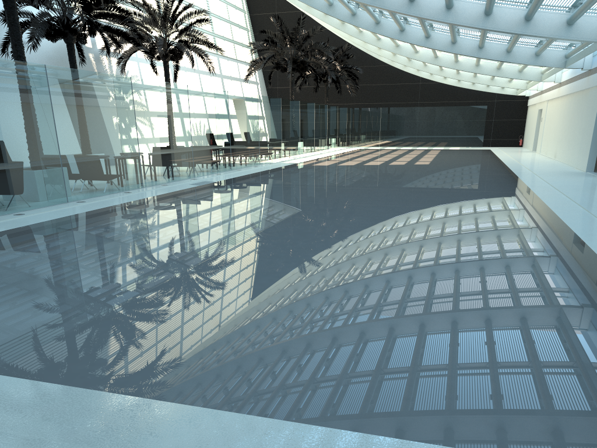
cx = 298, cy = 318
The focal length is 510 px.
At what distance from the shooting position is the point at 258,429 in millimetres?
2746

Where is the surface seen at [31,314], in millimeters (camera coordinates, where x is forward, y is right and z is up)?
(4480, -2356, 35)

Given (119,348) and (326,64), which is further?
(326,64)

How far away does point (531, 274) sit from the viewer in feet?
18.2

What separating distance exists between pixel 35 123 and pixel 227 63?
26.4 meters

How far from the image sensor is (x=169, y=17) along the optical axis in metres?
20.8

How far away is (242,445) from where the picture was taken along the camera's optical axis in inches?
102

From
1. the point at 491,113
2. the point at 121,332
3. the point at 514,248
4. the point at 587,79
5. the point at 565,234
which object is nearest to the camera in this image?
the point at 121,332

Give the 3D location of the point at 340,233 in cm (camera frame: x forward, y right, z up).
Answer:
(778, 65, 131)

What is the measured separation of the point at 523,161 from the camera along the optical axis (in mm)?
21767

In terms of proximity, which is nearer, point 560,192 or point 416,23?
point 560,192

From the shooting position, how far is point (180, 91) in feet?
48.0

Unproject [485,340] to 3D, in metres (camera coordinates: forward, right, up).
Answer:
(3.86, 1.42, -0.17)

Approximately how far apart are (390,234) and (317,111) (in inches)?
907

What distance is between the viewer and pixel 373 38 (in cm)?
2427

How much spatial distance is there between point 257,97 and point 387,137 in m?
18.5

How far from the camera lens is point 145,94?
42.8 feet

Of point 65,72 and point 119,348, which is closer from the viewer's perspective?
point 119,348

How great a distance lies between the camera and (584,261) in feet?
19.9

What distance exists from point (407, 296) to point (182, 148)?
39.8 ft

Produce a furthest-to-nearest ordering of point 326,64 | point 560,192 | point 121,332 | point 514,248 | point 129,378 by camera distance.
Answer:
point 326,64
point 560,192
point 514,248
point 121,332
point 129,378

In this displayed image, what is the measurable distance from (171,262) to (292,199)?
578cm

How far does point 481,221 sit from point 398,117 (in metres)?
30.0
